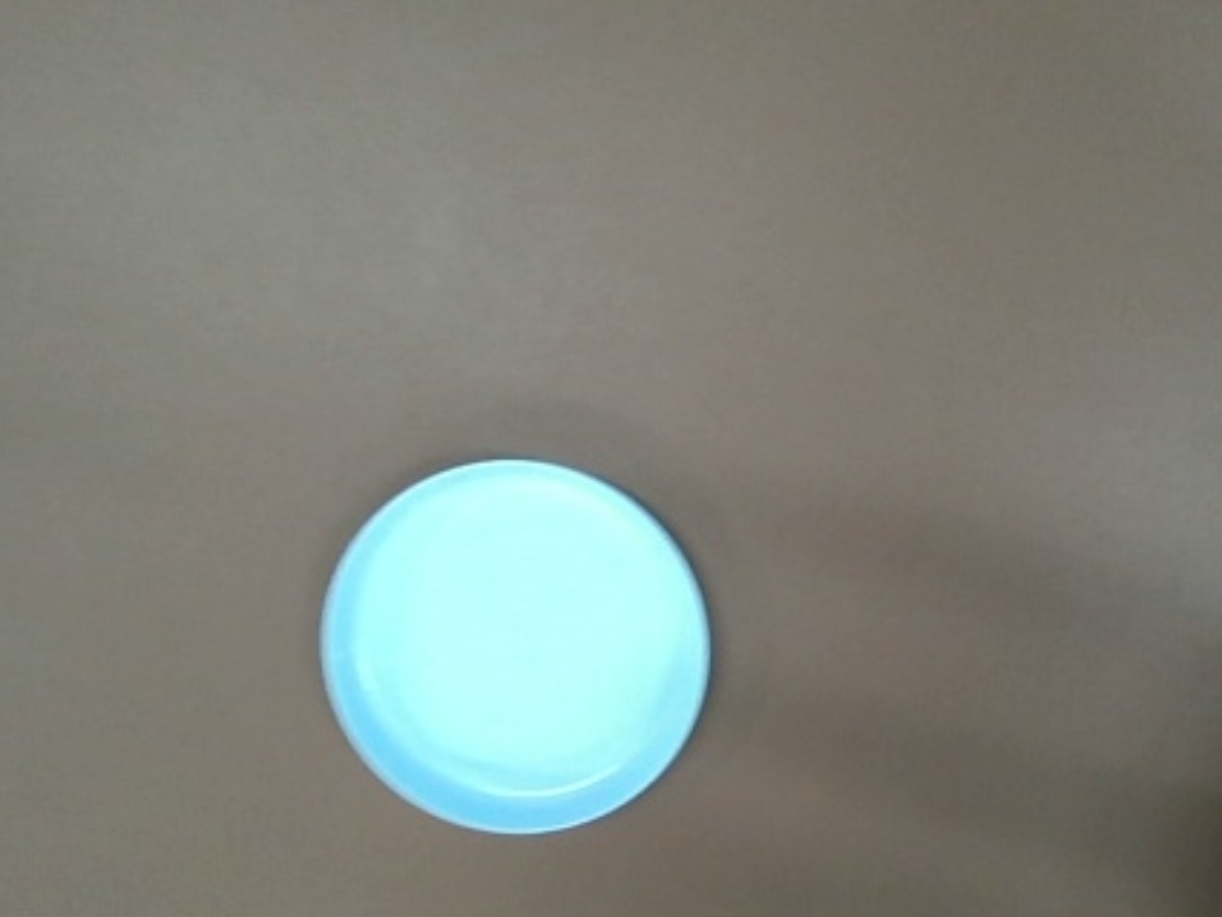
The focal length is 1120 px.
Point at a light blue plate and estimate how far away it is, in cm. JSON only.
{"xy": [513, 610], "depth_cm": 55.3}
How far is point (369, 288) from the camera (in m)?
0.532
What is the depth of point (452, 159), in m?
0.522
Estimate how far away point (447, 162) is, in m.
0.522
